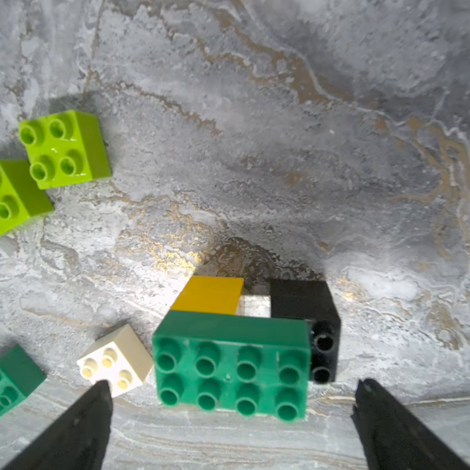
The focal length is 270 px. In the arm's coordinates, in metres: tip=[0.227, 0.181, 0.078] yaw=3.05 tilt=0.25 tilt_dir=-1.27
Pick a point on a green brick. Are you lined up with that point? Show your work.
Green brick: at (229, 362)
Going straight down, the gripper lands at: (241, 380)
Gap right in the image ~ -0.005 m
Gap up in the image ~ 0.007 m
Image right, in the arm's axes = (cos(yaw), sin(yaw)) = (cos(3.05), sin(3.05)) = (-0.996, 0.091)
Image up, in the arm's axes = (-sin(yaw), cos(yaw)) = (-0.091, -0.996)
Move = gap right * image right + gap up * image up = -0.005 * (-0.996, 0.091) + 0.007 * (-0.091, -0.996) = (0.004, -0.007) m
New position = tip + move = (0.227, 0.181) + (0.004, -0.007) = (0.231, 0.174) m
Length of the move = sqrt(0.004**2 + (-0.007)**2) = 0.008 m
Lined up (within 0.02 m)? 0.008 < 0.02, so yes
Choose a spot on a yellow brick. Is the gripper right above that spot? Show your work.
Yellow brick: at (210, 295)
Going straight down, the gripper lands at: (241, 380)
Gap right in the image ~ -0.019 m
Gap up in the image ~ 0.016 m
Image right, in the arm's axes = (cos(yaw), sin(yaw)) = (cos(3.05), sin(3.05)) = (-0.996, 0.091)
Image up, in the arm's axes = (-sin(yaw), cos(yaw)) = (-0.091, -0.996)
Move = gap right * image right + gap up * image up = -0.019 * (-0.996, 0.091) + 0.016 * (-0.091, -0.996) = (0.017, -0.018) m
New position = tip + move = (0.227, 0.181) + (0.017, -0.018) = (0.244, 0.163) m
Length of the move = sqrt(0.017**2 + (-0.018)**2) = 0.025 m
Lined up (within 0.02 m)? 0.025 >= 0.02, so no
